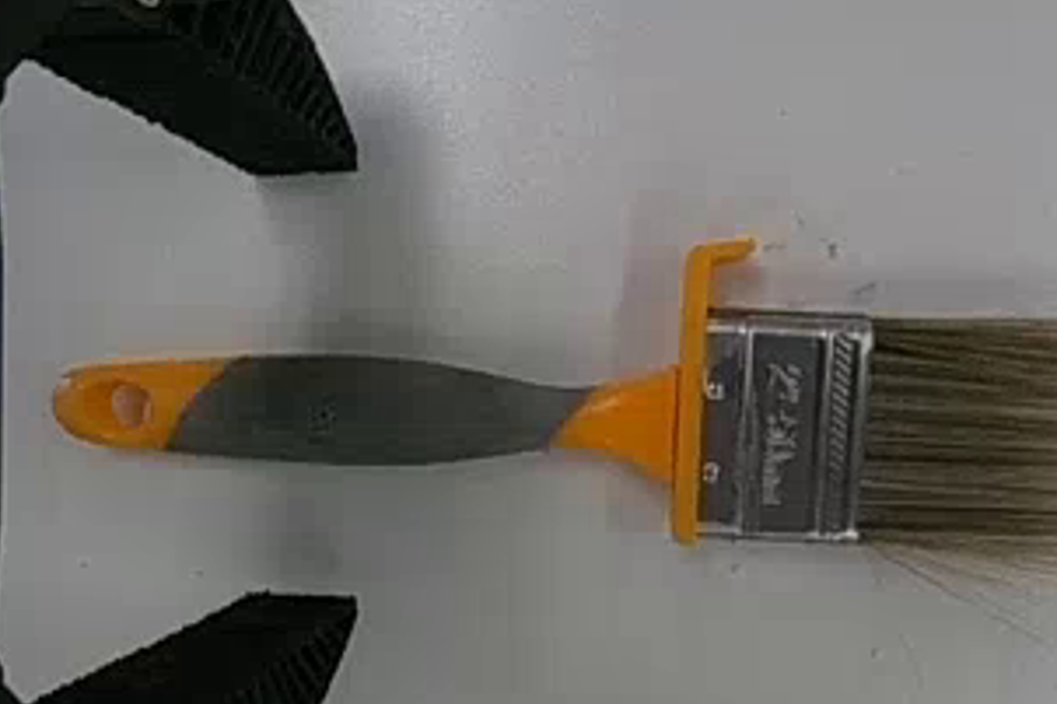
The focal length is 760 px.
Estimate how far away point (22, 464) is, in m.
0.177
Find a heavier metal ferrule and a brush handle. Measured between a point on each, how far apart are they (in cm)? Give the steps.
Heavier metal ferrule: at (789, 359), depth ≈ 15.9 cm
Brush handle: at (320, 411), depth ≈ 16.1 cm
Gap across the image ≈ 10.0 cm
Depth gap = 16.1 − 15.9 = 0.2 cm
Straight-line distance = √(gap across the image² + depth gap²) = √(10.0² + 0.2²) = 10.0 cm
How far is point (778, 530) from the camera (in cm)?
16.2
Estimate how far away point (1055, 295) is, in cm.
16.9
